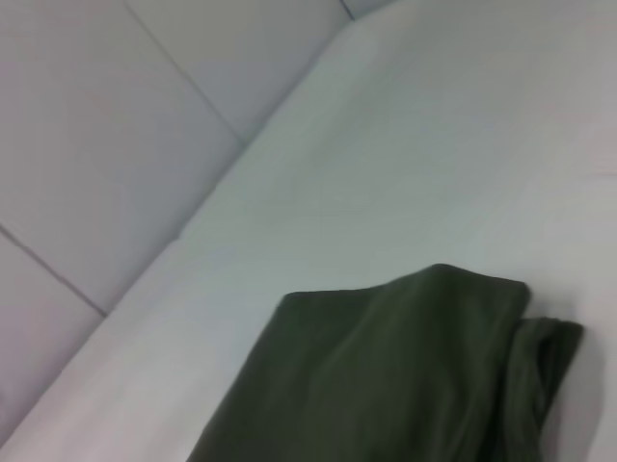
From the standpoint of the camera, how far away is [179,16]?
996mm

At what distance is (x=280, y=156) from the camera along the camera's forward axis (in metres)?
0.914

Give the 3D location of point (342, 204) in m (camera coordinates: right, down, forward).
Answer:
(0.032, -0.032, 0.653)

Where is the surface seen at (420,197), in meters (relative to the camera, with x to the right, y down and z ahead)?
(0.102, -0.034, 0.556)

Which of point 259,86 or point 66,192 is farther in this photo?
point 259,86

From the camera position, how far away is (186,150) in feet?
3.299

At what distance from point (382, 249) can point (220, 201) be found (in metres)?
0.466

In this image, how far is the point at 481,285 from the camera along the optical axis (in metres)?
0.382

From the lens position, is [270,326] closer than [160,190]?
Yes

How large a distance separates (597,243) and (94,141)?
755 mm

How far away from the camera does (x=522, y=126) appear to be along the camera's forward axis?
536 mm

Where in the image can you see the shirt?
(386, 385)

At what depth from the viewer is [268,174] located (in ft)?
2.904

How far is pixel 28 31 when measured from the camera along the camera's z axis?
0.845 m

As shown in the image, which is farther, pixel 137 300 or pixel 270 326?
pixel 137 300

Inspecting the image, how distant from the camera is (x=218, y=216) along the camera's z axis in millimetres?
901

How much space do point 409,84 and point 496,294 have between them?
0.480m

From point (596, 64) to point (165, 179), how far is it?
67.6cm
